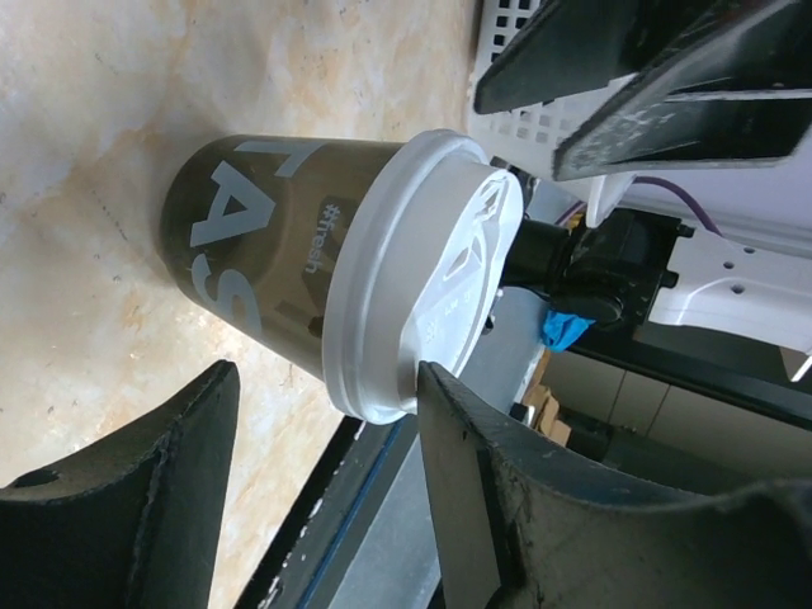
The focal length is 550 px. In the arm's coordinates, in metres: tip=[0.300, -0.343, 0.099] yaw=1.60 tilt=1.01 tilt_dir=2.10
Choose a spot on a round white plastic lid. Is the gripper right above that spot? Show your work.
Round white plastic lid: at (426, 244)
Going straight down, the gripper lands at: (326, 375)
Error right in the image ≈ 0.014 m
Error up in the image ≈ 0.038 m
Image right, in the arm's axes = (cos(yaw), sin(yaw)) = (cos(1.60), sin(1.60)) = (-0.029, 1.000)
Image up, in the arm's axes = (-sin(yaw), cos(yaw)) = (-1.000, -0.029)
Move = error right * image right + error up * image up = 0.014 * (-0.029, 1.000) + 0.038 * (-1.000, -0.029) = (-0.038, 0.013) m
Target = tip + move = (0.300, -0.343) + (-0.038, 0.013) = (0.262, -0.330) m
Length of the move = sqrt((-0.038)^2 + 0.013^2) = 0.040 m
Lined up (within 0.02 m)? 0.040 >= 0.02, so no
